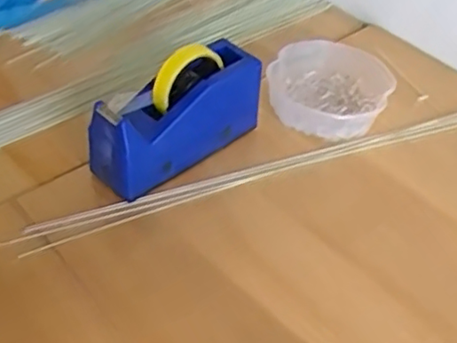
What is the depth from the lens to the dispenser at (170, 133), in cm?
66.3
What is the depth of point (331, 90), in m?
0.757
